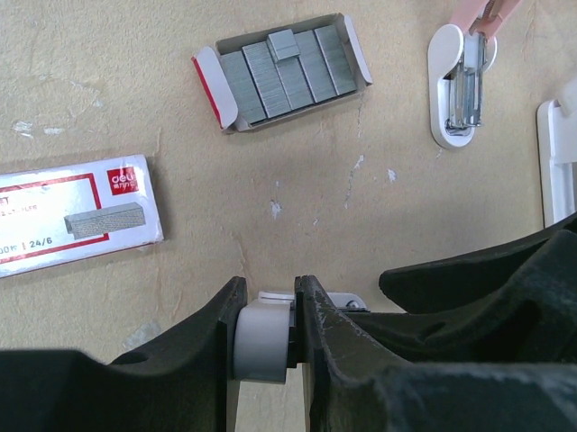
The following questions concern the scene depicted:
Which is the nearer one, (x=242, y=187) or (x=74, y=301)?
(x=74, y=301)

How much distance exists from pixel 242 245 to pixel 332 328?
0.103m

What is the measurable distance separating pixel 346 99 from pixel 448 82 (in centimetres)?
6.3

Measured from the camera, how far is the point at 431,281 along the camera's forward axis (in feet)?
0.549

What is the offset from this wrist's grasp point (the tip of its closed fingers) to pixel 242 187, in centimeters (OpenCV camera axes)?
(-1.7, -4.0, 4.0)

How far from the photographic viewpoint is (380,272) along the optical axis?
215mm

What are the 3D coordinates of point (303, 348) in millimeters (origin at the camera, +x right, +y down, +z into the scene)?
(5, 40, 116)

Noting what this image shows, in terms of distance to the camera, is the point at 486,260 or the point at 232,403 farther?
the point at 486,260

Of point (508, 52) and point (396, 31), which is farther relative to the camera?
point (508, 52)

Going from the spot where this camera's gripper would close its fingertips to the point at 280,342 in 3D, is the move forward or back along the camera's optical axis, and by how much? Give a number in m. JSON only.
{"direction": "back", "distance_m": 0.038}

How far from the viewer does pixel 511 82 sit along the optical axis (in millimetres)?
250

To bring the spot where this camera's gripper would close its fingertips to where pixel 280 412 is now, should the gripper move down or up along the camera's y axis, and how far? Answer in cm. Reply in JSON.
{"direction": "down", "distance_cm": 7.4}

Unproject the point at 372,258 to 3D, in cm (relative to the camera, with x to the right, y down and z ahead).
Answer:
(4.7, 2.4, 21.4)

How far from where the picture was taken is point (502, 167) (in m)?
0.247

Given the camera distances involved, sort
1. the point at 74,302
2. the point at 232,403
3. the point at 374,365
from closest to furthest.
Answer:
the point at 374,365
the point at 232,403
the point at 74,302

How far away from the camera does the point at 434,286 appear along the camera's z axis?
0.167 metres

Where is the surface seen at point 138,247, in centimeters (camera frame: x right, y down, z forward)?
(-6.1, 1.3, 15.9)

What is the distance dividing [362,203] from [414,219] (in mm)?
36

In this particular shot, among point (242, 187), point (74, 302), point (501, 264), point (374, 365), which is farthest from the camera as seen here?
point (242, 187)

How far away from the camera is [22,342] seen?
0.157 meters

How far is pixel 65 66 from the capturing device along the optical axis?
162mm

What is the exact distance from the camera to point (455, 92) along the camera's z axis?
0.216 m

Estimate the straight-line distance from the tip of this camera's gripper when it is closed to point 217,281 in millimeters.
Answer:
47

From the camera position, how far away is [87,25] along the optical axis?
16.5 centimetres

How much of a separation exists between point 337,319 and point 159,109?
0.127m

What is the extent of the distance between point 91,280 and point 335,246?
0.383 ft

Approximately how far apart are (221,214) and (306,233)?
45 mm
